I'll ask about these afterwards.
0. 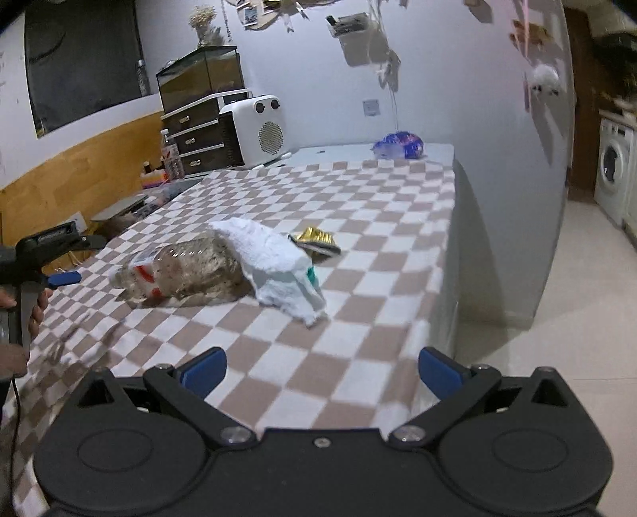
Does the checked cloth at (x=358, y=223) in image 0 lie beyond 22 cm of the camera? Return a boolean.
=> True
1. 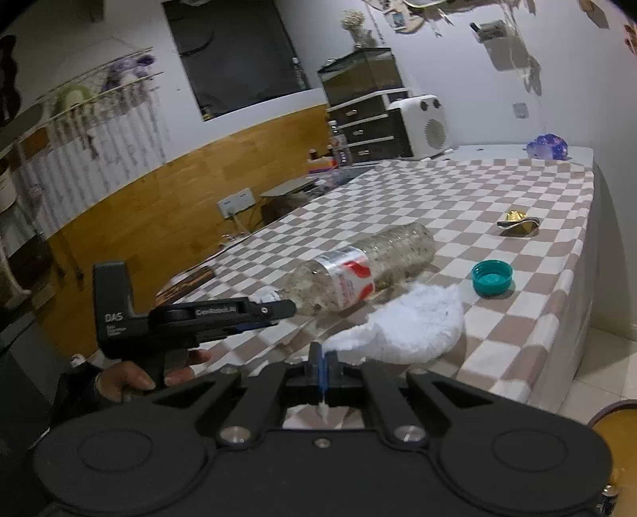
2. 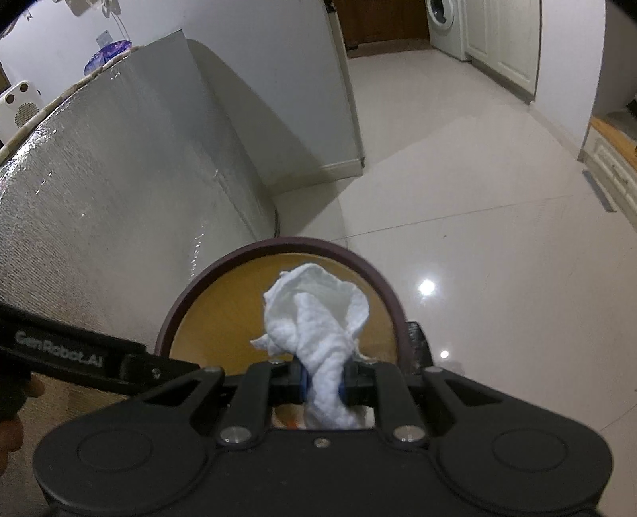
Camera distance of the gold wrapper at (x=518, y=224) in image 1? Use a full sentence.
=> The camera is 36.5 cm from the gold wrapper at (x=518, y=224) in image 1.
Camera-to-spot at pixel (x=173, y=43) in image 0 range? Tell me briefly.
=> 94.1 cm from the camera.
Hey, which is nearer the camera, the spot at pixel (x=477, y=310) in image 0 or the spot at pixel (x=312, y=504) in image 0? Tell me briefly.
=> Going with the spot at pixel (x=312, y=504) in image 0.
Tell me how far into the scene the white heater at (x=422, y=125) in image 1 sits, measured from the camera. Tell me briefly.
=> About 89.2 cm.
